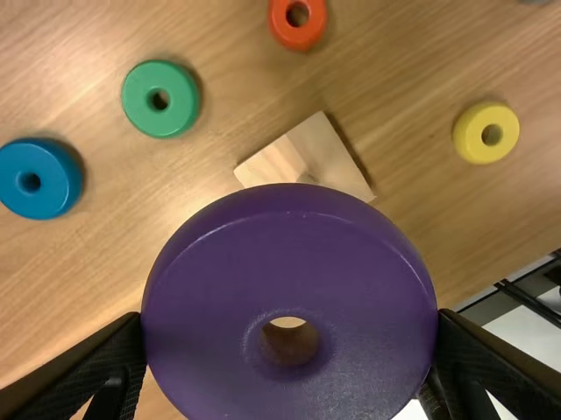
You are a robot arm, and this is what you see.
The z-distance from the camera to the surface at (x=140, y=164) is 11.3 inches.
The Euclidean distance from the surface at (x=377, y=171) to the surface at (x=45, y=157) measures 10.5 inches.
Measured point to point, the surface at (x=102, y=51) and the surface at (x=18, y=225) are 6.6 inches apart.
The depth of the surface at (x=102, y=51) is 10.3 inches.
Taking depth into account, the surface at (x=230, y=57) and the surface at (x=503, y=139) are 8.9 inches apart.
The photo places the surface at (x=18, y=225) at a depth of 11.7 inches.
